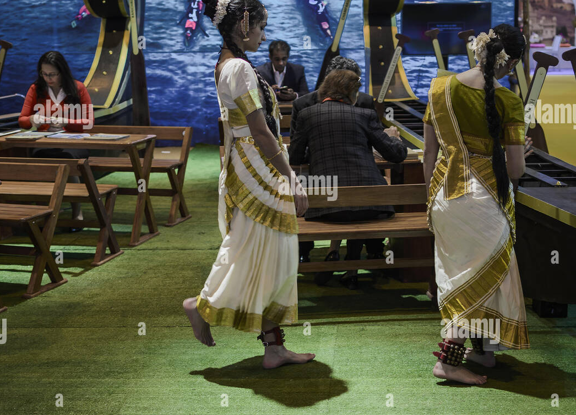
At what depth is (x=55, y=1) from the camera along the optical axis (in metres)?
10.6

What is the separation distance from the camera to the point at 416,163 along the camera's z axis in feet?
15.6

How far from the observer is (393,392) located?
316cm

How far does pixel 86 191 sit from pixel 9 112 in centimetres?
591

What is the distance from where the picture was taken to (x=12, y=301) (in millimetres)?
4510

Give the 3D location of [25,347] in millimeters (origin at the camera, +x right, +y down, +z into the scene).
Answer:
(-1244, 665, 3802)

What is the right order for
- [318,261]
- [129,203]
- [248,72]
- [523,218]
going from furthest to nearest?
[129,203] > [318,261] > [523,218] > [248,72]

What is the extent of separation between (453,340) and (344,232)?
1.06m

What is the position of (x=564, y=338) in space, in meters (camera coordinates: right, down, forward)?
(1.31, 0.62, 3.74)

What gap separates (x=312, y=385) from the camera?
3262mm

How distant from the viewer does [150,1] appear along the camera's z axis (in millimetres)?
10783

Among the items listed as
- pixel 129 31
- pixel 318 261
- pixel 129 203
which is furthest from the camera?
pixel 129 31

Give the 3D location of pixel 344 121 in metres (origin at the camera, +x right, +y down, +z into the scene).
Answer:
(0.31, -0.48, 4.39)

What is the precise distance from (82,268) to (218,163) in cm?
428

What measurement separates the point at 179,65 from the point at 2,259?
5.77m

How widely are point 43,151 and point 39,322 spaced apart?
249 cm

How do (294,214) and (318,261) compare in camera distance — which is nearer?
(294,214)

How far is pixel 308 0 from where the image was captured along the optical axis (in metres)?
10.6

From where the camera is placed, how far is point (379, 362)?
11.5ft

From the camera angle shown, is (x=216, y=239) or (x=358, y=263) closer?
(x=358, y=263)

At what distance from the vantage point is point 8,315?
4282 mm

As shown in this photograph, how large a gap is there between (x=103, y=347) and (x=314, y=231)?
1.19 meters

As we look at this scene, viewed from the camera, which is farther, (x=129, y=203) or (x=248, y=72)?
(x=129, y=203)
